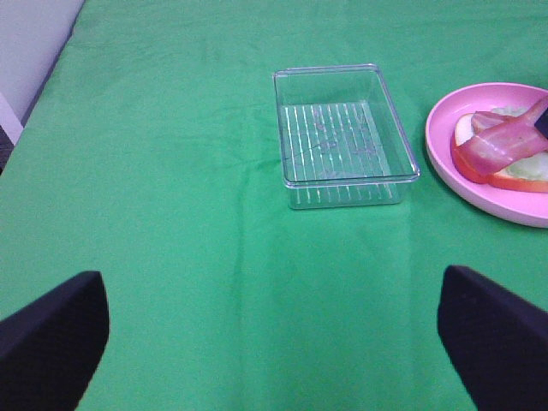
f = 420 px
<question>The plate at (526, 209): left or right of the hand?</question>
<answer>For the plate at (526, 209), it's right.</answer>
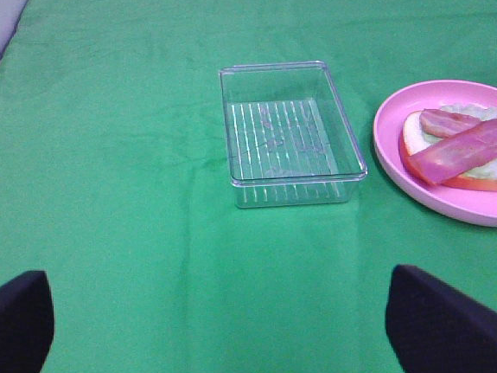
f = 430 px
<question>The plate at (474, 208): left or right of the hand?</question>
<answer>For the plate at (474, 208), it's right.</answer>
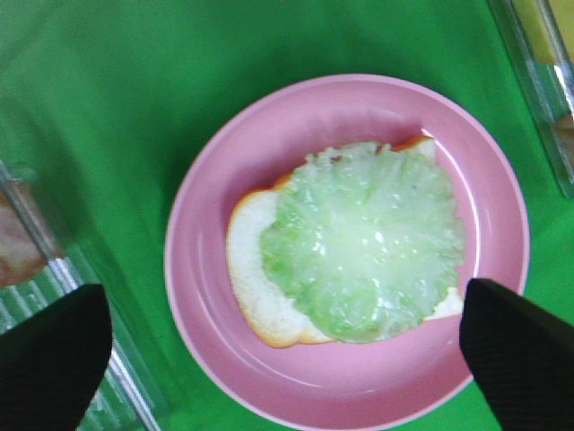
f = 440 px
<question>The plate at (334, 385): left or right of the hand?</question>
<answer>For the plate at (334, 385), it's right.</answer>
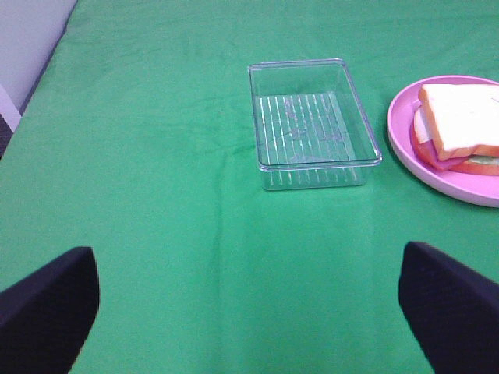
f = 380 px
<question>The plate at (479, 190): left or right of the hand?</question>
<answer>For the plate at (479, 190), it's right.</answer>
